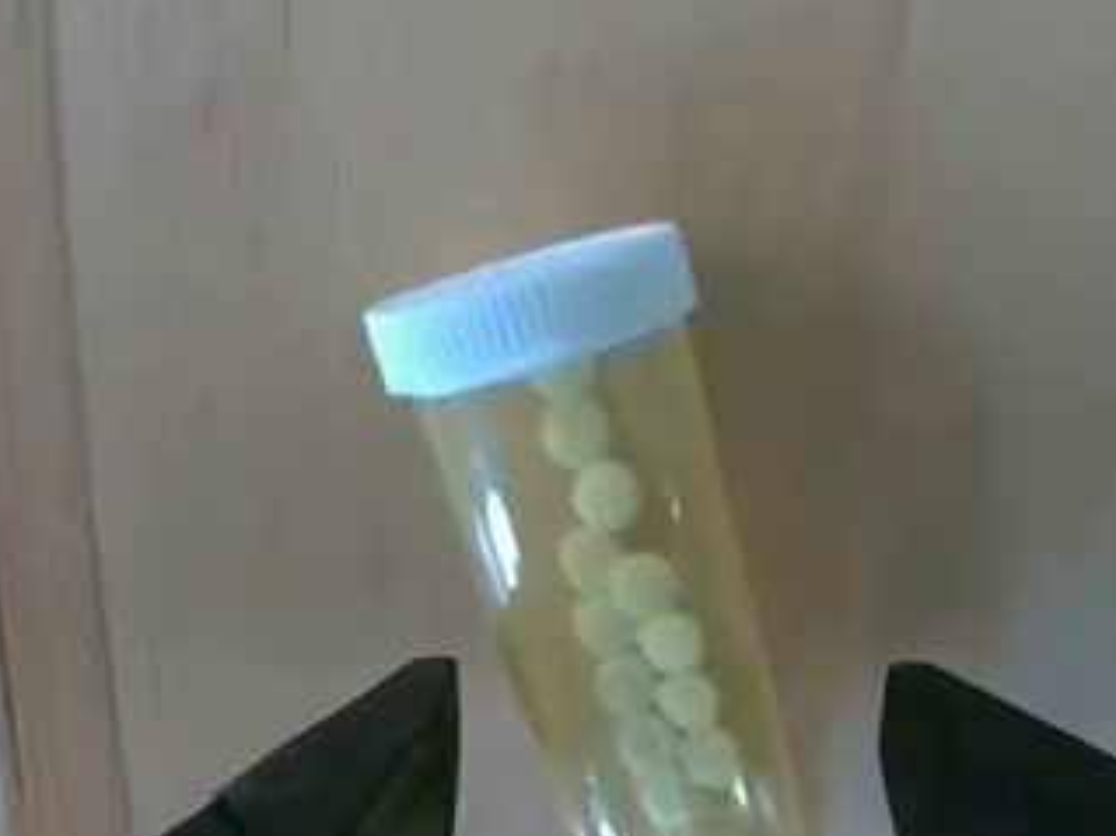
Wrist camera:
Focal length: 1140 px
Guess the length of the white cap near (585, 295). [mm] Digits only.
27

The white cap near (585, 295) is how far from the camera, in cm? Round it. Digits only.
9

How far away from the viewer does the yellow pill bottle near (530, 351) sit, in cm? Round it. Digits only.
9

